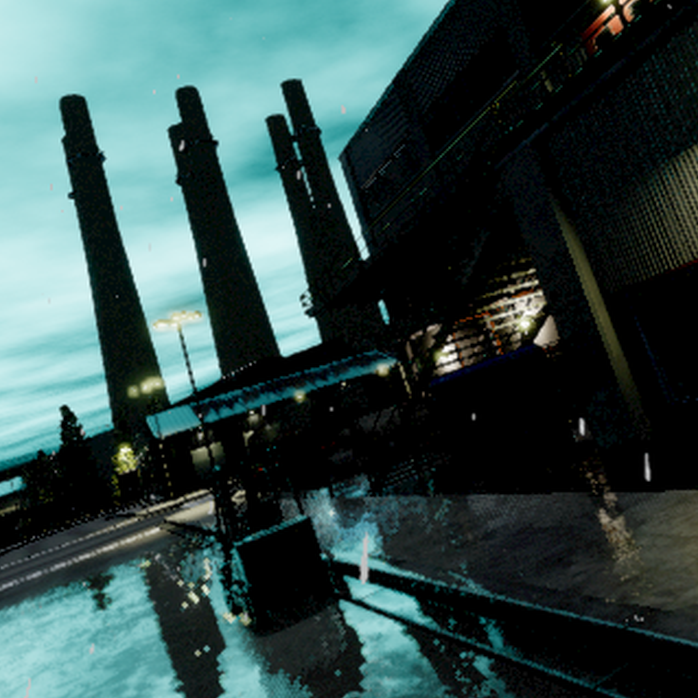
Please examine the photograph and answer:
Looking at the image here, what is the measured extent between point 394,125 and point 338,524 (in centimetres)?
1990

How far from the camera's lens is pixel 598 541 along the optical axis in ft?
24.6

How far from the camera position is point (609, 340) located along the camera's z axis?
9207 mm

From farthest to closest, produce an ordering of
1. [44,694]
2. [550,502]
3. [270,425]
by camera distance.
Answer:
[270,425] → [44,694] → [550,502]

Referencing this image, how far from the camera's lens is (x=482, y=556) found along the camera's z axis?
8.70m

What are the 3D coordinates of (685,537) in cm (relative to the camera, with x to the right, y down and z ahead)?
(319, 172, 658)

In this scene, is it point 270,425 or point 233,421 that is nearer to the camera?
point 270,425

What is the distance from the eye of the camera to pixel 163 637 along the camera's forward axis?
12.4 meters

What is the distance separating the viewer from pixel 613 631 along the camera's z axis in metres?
5.31

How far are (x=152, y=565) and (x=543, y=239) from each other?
17.8m

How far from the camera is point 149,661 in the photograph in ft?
36.6

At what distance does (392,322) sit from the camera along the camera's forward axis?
32.3 m

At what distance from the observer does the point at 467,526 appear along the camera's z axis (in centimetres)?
1073

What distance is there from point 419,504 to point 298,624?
16.0ft

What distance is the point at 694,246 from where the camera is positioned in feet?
24.9

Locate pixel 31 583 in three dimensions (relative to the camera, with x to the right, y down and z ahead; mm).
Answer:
(-12687, 9118, 33238)

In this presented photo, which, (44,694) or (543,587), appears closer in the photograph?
(543,587)

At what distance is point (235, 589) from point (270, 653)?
2204mm

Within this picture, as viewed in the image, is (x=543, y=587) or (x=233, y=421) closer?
(x=543, y=587)

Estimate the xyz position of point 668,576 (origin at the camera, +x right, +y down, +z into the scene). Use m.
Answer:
(2.65, 1.82, 5.83)

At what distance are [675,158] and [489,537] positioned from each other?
538cm

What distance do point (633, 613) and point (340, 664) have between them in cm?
350

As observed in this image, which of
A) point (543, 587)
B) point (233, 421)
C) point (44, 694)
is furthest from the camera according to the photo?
point (233, 421)
